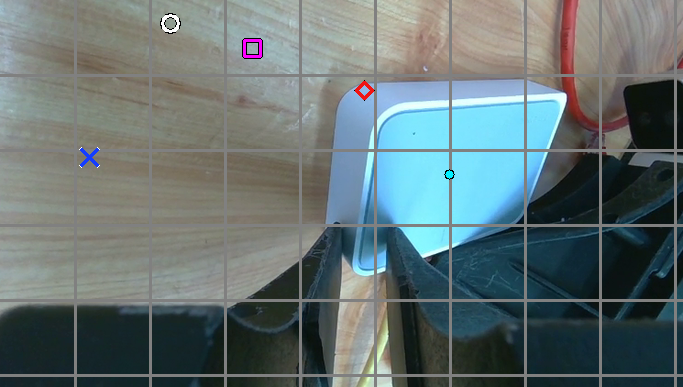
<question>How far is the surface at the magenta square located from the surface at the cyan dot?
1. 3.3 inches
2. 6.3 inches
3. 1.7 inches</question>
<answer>1. 3.3 inches</answer>
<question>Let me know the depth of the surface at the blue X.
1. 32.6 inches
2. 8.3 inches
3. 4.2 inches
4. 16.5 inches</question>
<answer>3. 4.2 inches</answer>
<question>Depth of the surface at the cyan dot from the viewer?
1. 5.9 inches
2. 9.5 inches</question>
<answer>1. 5.9 inches</answer>
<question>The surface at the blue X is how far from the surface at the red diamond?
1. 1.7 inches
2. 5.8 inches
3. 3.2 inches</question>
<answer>3. 3.2 inches</answer>
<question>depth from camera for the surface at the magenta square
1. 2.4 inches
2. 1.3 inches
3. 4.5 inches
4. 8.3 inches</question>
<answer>3. 4.5 inches</answer>
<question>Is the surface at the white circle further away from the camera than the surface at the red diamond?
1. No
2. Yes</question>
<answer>1. No</answer>
